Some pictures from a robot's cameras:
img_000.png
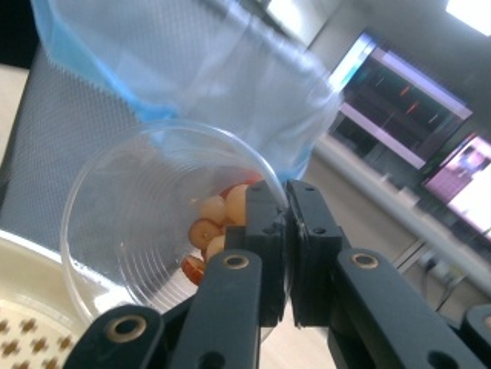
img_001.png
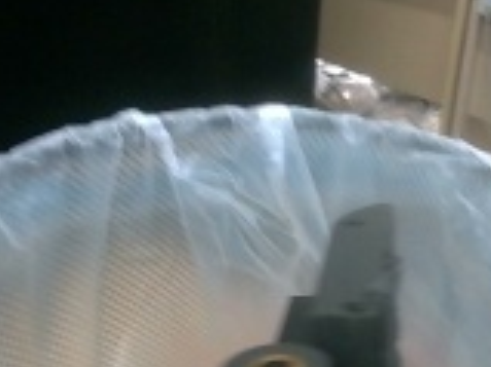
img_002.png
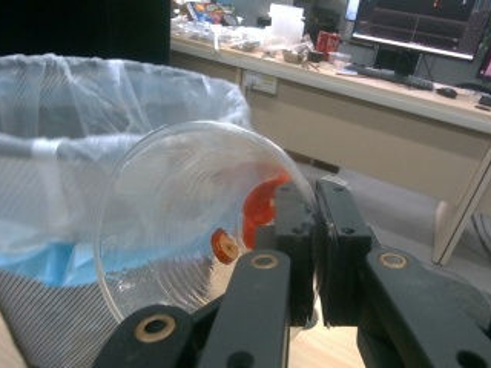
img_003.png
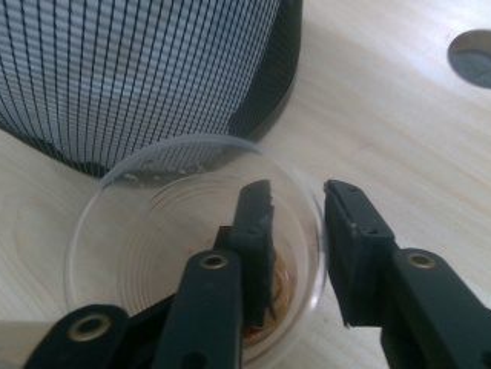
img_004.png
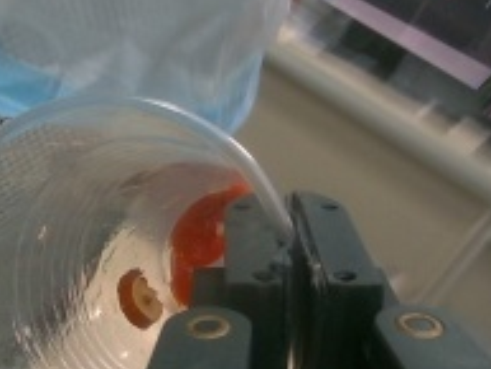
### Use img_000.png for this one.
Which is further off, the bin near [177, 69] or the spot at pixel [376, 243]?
The spot at pixel [376, 243].

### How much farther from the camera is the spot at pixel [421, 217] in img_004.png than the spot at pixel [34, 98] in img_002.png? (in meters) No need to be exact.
1.2 meters.

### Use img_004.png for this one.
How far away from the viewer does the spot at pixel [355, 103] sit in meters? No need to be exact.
~1.5 meters.

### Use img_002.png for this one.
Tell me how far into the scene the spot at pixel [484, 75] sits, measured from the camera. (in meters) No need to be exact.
~1.5 meters.

